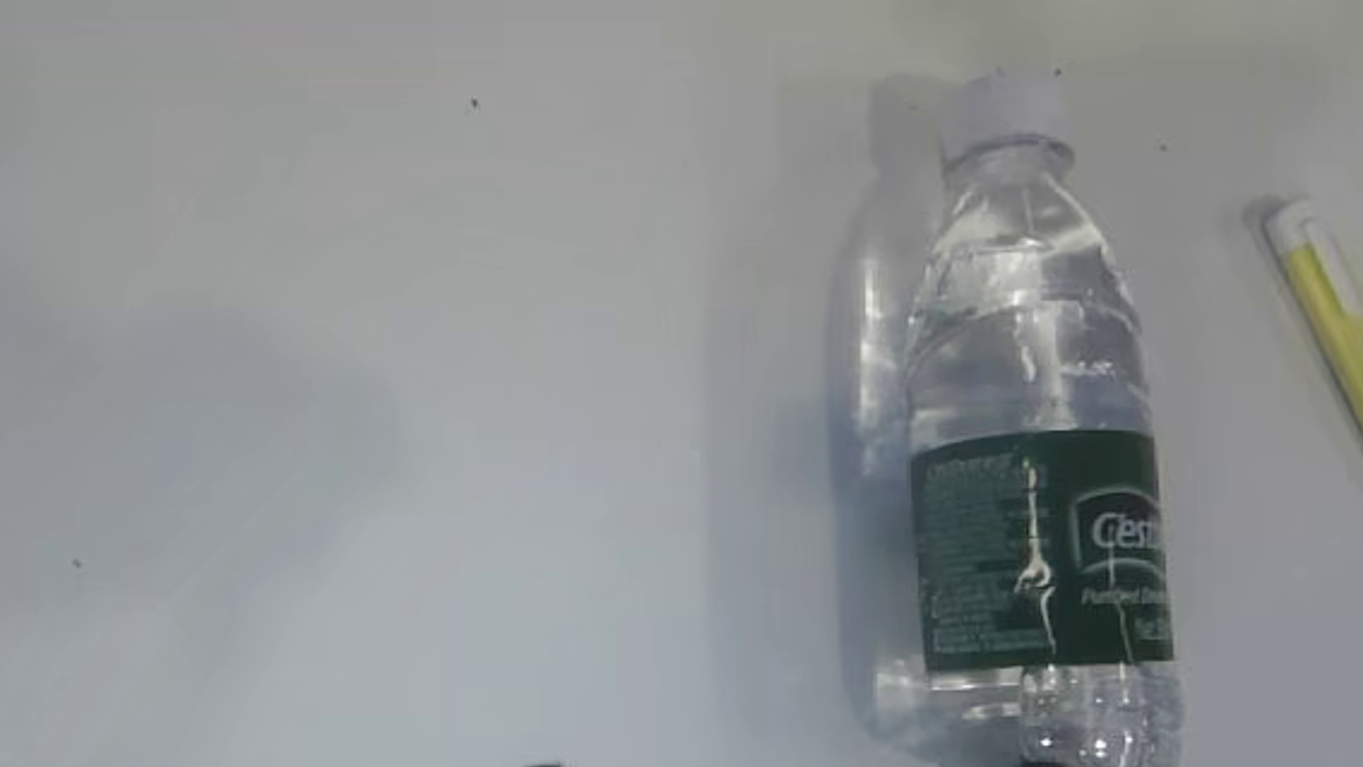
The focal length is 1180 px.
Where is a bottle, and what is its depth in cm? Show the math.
Position in the image: (1039, 534)
Edge pixels: (909, 443), (1149, 426)
Apparent size = √((1149 - 909)² + (443 - 426)²) = 241 px
True size ≈ 5.6 cm
Distance = focal length × true size / apparent size = 1180 × 5.6 / 241 = 27.4 cm
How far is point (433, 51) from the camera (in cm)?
31.8
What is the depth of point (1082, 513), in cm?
26.6
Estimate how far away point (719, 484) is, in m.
0.315
